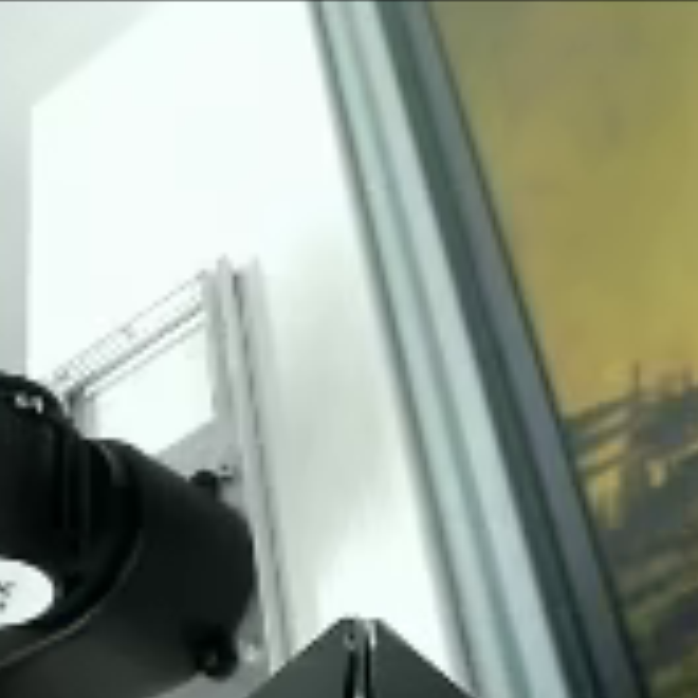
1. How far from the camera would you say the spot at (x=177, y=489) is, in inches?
21.5
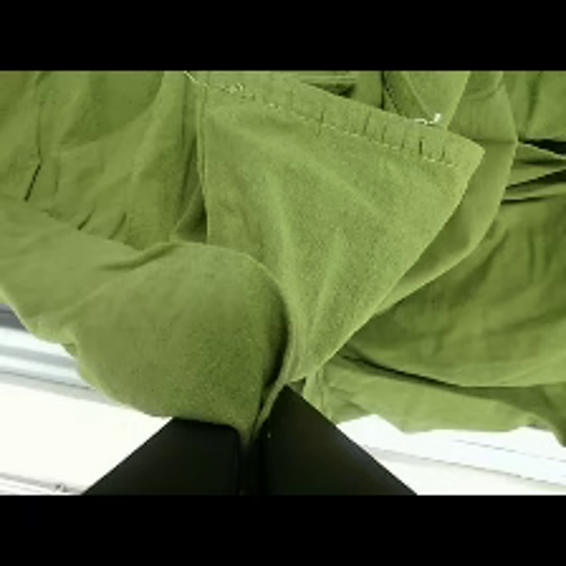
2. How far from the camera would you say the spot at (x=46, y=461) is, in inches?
18.5
